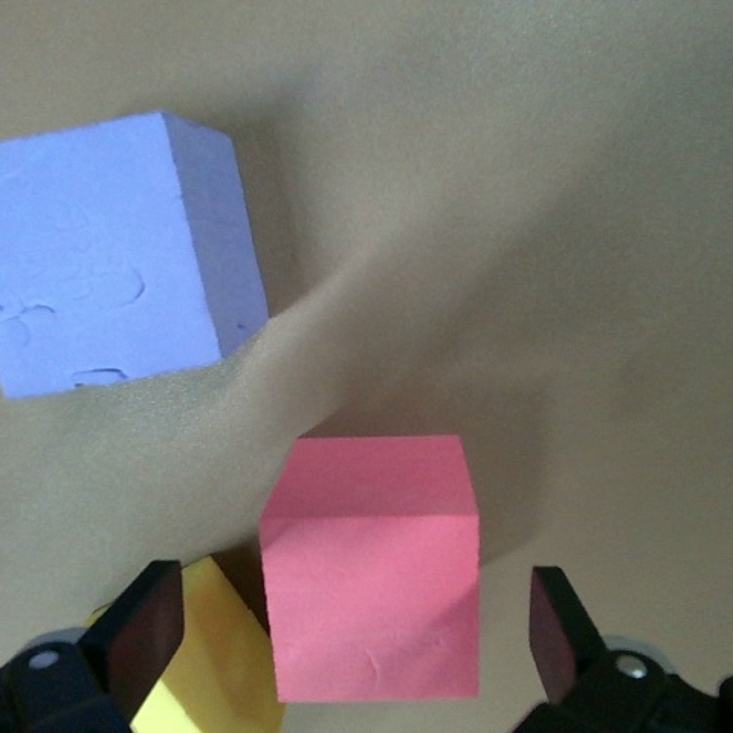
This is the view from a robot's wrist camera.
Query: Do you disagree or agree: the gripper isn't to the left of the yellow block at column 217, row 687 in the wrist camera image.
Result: Agree.
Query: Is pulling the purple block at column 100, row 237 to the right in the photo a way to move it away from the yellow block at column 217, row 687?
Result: No.
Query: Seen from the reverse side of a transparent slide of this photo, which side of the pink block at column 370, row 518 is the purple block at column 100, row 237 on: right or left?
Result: Right.
